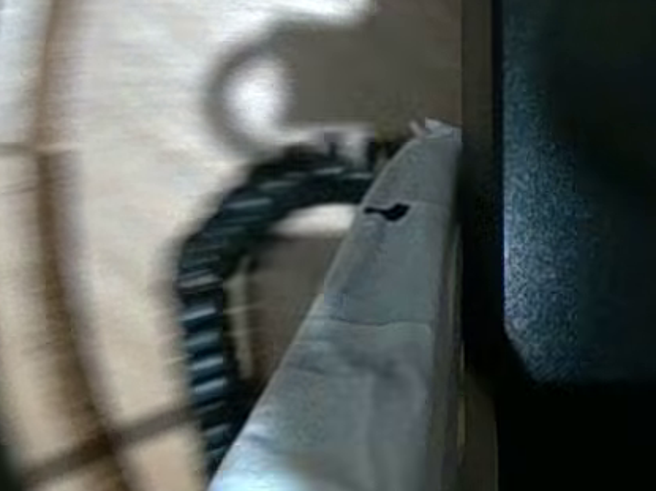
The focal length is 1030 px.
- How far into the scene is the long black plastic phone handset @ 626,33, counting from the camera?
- approx. 90 mm
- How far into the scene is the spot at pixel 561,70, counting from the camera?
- approx. 91 mm
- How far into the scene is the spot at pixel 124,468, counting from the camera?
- approx. 269 mm
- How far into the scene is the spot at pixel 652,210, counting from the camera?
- approx. 90 mm
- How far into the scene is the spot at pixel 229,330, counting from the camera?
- approx. 257 mm
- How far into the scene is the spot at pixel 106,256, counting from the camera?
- approx. 258 mm
